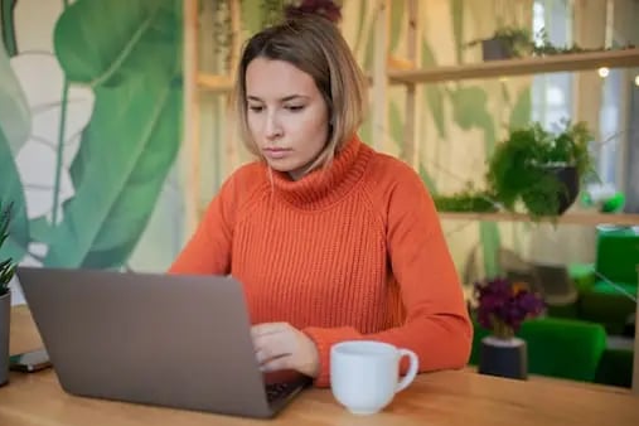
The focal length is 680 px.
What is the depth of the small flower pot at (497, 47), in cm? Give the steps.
Edges: (481, 49), (512, 49)
True size ~ 10.8 cm
Size in the image = 512 - 481 = 31 px
Distance = focal length * true size / size in the image = 680 * 10.8 / 31 = 236.9 cm
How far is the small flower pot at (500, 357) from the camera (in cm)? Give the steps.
Edges: (479, 357), (527, 357)
True size ~ 16.7 cm
Size in the image = 527 - 479 = 48 px
Distance = focal length * true size / size in the image = 680 * 16.7 / 48 = 236.6 cm
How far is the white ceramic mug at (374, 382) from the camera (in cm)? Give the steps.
Edges: (330, 372), (417, 372)
True size ~ 10.2 cm
Size in the image = 417 - 330 = 87 px
Distance = focal length * true size / size in the image = 680 * 10.2 / 87 = 79.7 cm
